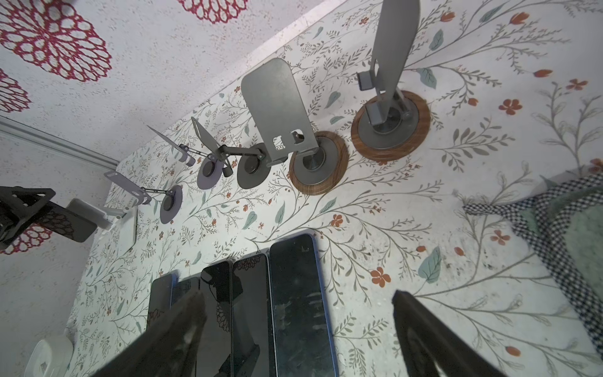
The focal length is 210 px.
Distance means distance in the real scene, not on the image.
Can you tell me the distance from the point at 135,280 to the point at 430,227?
58.1 centimetres

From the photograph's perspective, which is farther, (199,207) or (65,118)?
(65,118)

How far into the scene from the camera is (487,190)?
0.658 feet

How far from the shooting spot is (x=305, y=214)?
29.7 centimetres

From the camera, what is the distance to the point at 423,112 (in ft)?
0.821

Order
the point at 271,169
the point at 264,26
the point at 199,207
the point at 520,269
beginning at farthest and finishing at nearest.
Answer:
the point at 264,26 → the point at 199,207 → the point at 271,169 → the point at 520,269

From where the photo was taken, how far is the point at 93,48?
18.83 inches

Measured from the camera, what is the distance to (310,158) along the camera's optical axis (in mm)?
303

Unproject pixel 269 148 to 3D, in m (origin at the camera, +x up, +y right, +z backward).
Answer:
(0.043, -0.038, -0.269)

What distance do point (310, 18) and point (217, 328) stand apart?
22.27 inches

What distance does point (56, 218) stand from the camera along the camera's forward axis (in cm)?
44.9

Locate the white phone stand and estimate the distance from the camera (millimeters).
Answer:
[97, 212], 496 millimeters

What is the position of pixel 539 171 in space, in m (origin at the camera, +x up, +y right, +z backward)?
(0.011, 0.213, -0.186)

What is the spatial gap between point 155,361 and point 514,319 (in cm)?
24.3

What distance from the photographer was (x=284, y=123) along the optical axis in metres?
0.245

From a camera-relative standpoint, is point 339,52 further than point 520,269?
Yes

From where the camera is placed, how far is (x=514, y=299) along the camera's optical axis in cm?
17.0

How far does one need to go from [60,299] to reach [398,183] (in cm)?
96.4
